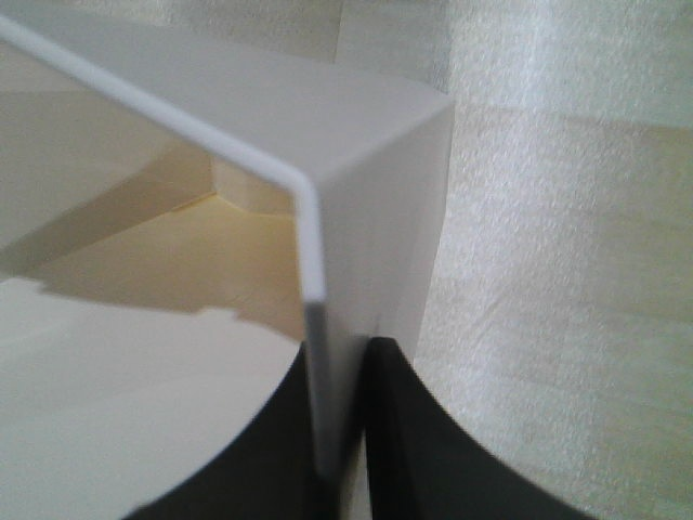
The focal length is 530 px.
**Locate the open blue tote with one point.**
not in view

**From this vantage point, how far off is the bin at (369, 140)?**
3.5 in

